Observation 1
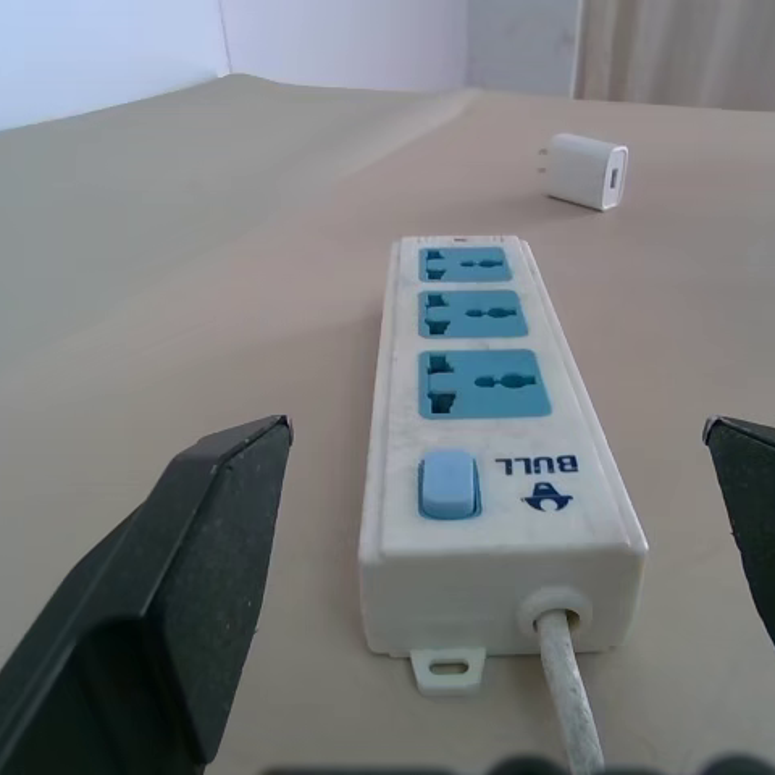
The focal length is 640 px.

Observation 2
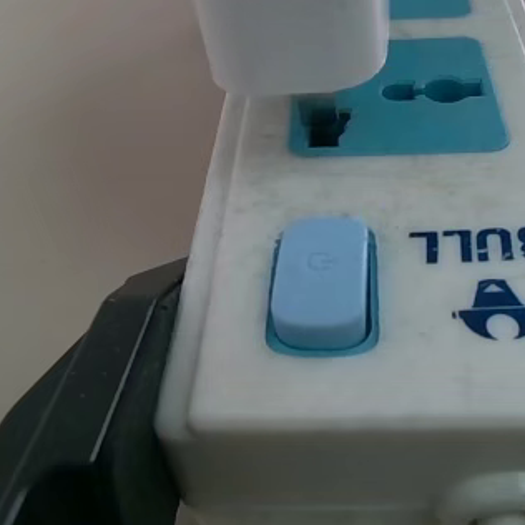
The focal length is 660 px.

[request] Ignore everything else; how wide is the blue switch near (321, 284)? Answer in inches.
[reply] 0.4 inches
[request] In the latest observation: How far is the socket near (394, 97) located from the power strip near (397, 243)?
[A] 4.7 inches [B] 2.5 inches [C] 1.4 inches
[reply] C
